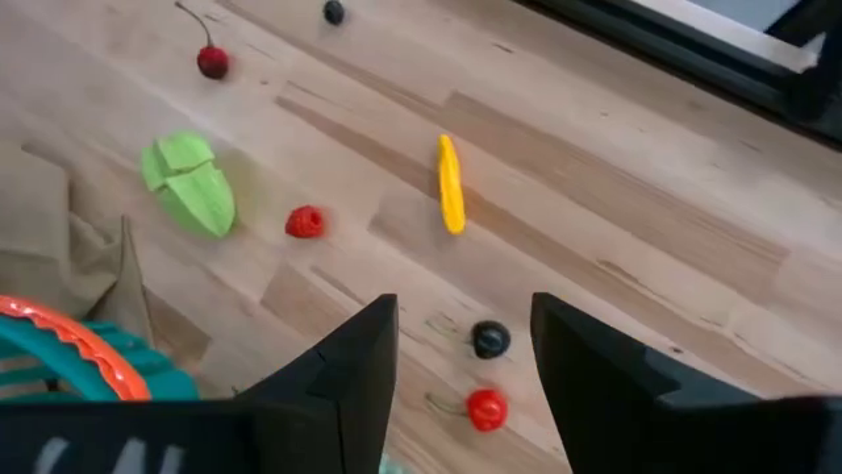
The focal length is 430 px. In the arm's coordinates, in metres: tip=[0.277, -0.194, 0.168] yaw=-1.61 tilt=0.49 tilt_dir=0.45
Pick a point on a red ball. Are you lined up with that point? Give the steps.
Red ball: at (486, 408)
Spot straight below the gripper: (510, 283)
Error right in the image ≈ -0.015 m
Error up in the image ≈ -0.078 m
Image right, in the arm's axes = (cos(yaw), sin(yaw)) = (cos(-1.61), sin(-1.61)) = (-0.039, -0.999)
Image up, in the arm's axes = (-sin(yaw), cos(yaw)) = (0.999, -0.039)
Move = error right × image right + error up × image up = -0.015 × (-0.039, -0.999) + (-0.078) × (0.999, -0.039) = (-0.077, 0.018) m
New position = tip + move = (0.277, -0.194) + (-0.077, 0.018) = (0.200, -0.176) m
Length of the move = √((-0.077)² + 0.018²) = 0.079 m
Lined up (within 0.02 m)? 0.079 ≥ 0.02, so no
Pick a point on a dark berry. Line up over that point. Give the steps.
Dark berry: at (490, 341)
Spot straight below the gripper: (510, 283)
Error right in the image ≈ -0.012 m
Error up in the image ≈ -0.035 m
Image right, in the arm's axes = (cos(yaw), sin(yaw)) = (cos(-1.61), sin(-1.61)) = (-0.039, -0.999)
Image up, in the arm's axes = (-sin(yaw), cos(yaw)) = (0.999, -0.039)
Move = error right × image right + error up × image up = -0.012 × (-0.039, -0.999) + (-0.035) × (0.999, -0.039) = (-0.034, 0.013) m
New position = tip + move = (0.277, -0.194) + (-0.034, 0.013) = (0.243, -0.181) m
Length of the move = √((-0.034)² + 0.013²) = 0.036 m
Lined up before the move (within 0.02 m)? 0.036 ≥ 0.02, so no
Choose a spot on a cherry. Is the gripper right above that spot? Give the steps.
Cherry: at (212, 59)
Spot straight below the gripper: (510, 283)
Error right in the image ≈ -0.216 m
Error up in the image ≈ 0.164 m
Image right, in the arm's axes = (cos(yaw), sin(yaw)) = (cos(-1.61), sin(-1.61)) = (-0.039, -0.999)
Image up, in the arm's axes = (-sin(yaw), cos(yaw)) = (0.999, -0.039)
Move = error right × image right + error up × image up = -0.216 × (-0.039, -0.999) + 0.164 × (0.999, -0.039) = (0.172, 0.209) m
New position = tip + move = (0.277, -0.194) + (0.172, 0.209) = (0.449, 0.015) m
Length of the move = √(0.172² + 0.209²) = 0.271 m
Lined up (within 0.02 m)? 0.271 ≥ 0.02, so no
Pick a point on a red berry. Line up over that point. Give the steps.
Red berry: at (304, 223)
Spot straight below the gripper: (510, 283)
Error right in the image ≈ -0.137 m
Error up in the image ≈ 0.040 m
Image right, in the arm's axes = (cos(yaw), sin(yaw)) = (cos(-1.61), sin(-1.61)) = (-0.039, -0.999)
Image up, in the arm's axes = (-sin(yaw), cos(yaw)) = (0.999, -0.039)
Move = error right × image right + error up × image up = -0.137 × (-0.039, -0.999) + 0.040 × (0.999, -0.039) = (0.045, 0.135) m
New position = tip + move = (0.277, -0.194) + (0.045, 0.135) = (0.322, -0.059) m
Length of the move = √(0.045² + 0.135²) = 0.142 m
Lined up before the move (within 0.02 m)? 0.142 ≥ 0.02, so no
